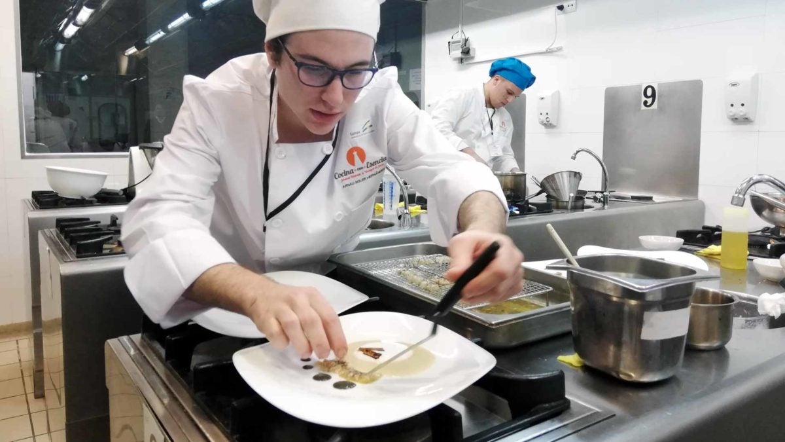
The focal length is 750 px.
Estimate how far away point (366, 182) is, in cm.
137.5
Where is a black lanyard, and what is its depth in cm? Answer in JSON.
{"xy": [267, 161], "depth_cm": 127.6}
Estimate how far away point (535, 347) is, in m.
1.049
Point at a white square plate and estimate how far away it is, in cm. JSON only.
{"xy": [377, 394], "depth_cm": 84.7}
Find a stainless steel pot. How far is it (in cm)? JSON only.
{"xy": [631, 313], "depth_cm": 88.6}
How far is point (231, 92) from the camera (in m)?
1.241
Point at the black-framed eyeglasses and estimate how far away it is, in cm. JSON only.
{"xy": [330, 74], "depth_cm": 111.0}
